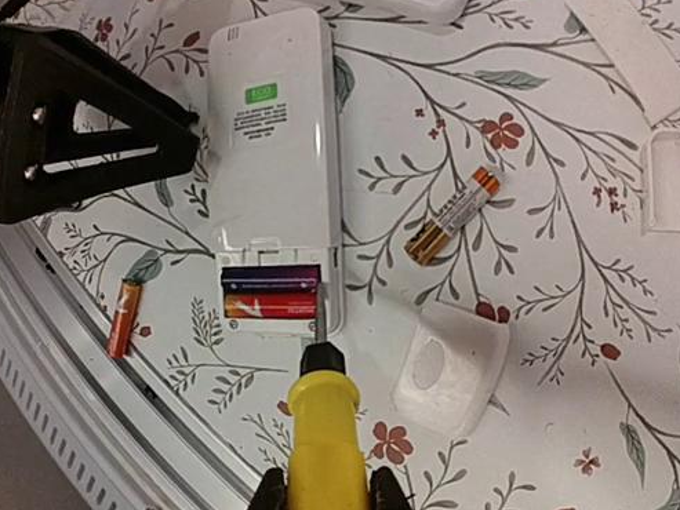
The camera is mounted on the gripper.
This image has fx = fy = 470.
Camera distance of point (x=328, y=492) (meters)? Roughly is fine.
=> 0.08
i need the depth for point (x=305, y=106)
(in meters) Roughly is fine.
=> 0.18
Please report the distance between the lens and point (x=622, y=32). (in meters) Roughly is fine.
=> 0.15
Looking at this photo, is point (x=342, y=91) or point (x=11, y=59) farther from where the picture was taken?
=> point (x=342, y=91)
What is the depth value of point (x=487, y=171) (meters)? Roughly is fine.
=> 0.16
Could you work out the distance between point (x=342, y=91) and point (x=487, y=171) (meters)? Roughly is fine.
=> 0.07
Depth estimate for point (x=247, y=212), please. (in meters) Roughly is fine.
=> 0.19
